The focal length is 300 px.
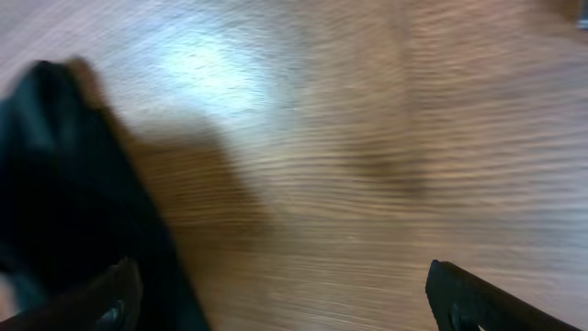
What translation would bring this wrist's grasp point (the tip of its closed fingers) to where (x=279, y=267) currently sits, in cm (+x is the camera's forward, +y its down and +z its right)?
(8.5, 2.7, -0.7)

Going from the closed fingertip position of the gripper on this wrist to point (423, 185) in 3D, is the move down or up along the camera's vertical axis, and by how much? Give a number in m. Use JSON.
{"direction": "up", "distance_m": 0.026}

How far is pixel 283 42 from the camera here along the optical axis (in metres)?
0.123

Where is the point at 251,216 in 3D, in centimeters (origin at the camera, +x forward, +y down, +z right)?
(17.3, 3.0, -2.3)

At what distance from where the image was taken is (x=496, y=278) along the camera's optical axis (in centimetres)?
12.6

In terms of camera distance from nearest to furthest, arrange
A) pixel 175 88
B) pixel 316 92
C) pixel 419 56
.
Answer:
pixel 419 56 → pixel 316 92 → pixel 175 88

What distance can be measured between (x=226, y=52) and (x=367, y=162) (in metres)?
0.080

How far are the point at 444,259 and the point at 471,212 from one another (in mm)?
27

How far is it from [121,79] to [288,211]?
0.402ft

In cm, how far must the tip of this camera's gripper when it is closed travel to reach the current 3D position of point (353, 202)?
5.7

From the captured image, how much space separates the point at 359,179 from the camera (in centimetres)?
13.4

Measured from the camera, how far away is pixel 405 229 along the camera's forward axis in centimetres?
13.5

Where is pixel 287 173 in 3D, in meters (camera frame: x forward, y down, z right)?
(0.150, 0.004, -0.002)

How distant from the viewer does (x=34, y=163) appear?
18.7 centimetres

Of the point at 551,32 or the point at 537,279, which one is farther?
the point at 537,279

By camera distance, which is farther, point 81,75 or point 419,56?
point 81,75

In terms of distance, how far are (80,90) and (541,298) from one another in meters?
0.269

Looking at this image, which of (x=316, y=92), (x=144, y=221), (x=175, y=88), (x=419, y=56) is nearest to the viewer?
(x=419, y=56)

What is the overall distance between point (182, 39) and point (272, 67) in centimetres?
5.0

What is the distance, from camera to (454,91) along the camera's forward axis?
10.5cm

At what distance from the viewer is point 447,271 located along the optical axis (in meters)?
0.085

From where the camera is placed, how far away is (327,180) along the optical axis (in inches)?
5.57

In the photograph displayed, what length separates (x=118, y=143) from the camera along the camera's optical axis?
195 mm

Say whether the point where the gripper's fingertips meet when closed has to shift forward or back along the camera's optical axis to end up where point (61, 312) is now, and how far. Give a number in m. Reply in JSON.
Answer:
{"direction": "back", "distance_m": 0.034}

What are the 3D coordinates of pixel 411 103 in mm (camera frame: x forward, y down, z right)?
(113, -23, 45)

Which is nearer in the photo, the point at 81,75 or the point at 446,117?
the point at 446,117
